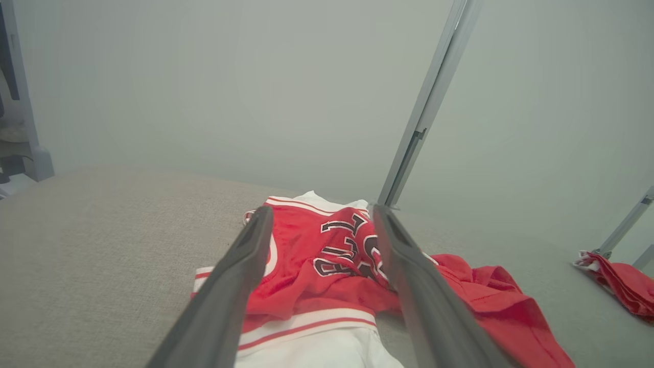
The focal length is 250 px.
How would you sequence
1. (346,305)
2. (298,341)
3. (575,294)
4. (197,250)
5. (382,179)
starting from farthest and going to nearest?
(382,179)
(575,294)
(197,250)
(346,305)
(298,341)

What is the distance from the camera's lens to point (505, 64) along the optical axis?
642 millimetres

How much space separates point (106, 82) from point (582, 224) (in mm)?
1549

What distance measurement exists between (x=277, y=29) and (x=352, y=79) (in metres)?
0.202

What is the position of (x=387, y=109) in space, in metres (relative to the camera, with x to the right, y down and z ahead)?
(0.161, -0.233, 0.659)

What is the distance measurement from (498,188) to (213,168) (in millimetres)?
879

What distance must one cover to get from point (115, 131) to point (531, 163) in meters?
1.188

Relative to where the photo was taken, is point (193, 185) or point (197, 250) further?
point (193, 185)

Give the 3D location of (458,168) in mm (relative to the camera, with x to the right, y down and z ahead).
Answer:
(405, -87, 767)

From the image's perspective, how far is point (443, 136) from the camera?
71.8 cm

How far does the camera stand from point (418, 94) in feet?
2.150

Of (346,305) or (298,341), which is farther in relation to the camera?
(346,305)

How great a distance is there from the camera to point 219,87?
0.576 metres

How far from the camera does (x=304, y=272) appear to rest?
0.221m

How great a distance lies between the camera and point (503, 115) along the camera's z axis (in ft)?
2.308

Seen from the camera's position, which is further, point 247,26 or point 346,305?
point 247,26

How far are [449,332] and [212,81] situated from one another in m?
0.660

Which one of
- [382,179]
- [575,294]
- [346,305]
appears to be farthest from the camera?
[382,179]

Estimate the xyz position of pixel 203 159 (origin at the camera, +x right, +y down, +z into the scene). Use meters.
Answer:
(-0.324, -0.100, 0.654)

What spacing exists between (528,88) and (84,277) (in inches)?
38.43

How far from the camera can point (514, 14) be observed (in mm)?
588

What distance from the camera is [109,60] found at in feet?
1.681

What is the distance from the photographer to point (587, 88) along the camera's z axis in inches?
26.62
